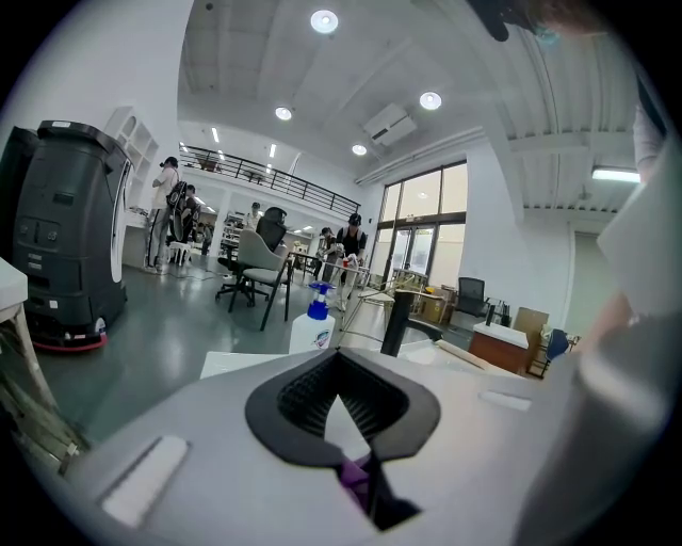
Relative to the camera, the point at column 455, row 284 sits at a depth of 337 centimeters.
Relative to the camera, the point at column 402, row 233 sits at a depth of 510 centimeters.
Relative to the camera, the point at column 339, row 300 sits at a depth of 248 centimeters.
Relative to the camera, the point at column 308, row 149 sits at a depth of 536 centimeters.
Relative to the camera, the point at column 199, row 310 sits at a depth of 116 centimeters.
